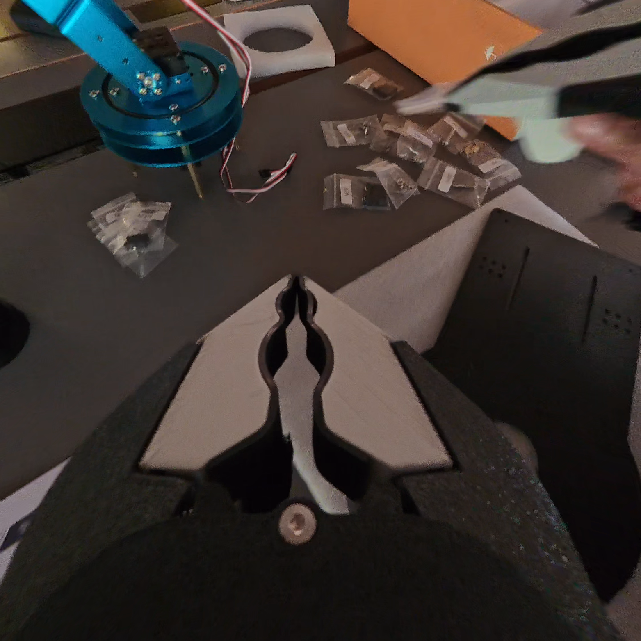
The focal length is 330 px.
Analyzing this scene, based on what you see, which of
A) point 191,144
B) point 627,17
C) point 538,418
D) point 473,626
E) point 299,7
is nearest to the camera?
point 473,626

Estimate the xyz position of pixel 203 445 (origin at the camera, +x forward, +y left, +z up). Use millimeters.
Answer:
(67, 24, -25)

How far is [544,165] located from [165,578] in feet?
1.422

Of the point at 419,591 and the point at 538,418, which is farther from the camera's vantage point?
the point at 538,418

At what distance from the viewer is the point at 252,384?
81mm

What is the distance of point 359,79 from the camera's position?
0.381 m

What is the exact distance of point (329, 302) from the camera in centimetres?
11.3

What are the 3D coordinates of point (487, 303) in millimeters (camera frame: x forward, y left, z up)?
(265, -129, 14)

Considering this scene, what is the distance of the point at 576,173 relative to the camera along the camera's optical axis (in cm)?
34.2

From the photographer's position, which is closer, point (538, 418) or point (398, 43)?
point (538, 418)

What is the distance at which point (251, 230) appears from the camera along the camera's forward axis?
0.286 meters

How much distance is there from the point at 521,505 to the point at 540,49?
0.748ft

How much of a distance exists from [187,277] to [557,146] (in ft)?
0.867

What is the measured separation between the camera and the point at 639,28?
16.0cm

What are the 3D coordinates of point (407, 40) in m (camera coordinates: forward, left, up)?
(0.382, -0.099, 0.327)

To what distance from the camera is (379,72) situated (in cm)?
39.9

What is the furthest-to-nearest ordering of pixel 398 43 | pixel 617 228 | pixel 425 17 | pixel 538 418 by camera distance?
pixel 398 43 → pixel 425 17 → pixel 617 228 → pixel 538 418

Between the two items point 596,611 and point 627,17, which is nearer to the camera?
point 596,611

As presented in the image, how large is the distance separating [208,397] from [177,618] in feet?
0.135

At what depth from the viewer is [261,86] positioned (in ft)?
1.232

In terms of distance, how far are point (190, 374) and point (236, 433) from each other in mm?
23

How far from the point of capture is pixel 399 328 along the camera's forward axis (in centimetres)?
25.4

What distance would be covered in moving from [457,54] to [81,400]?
46.9cm
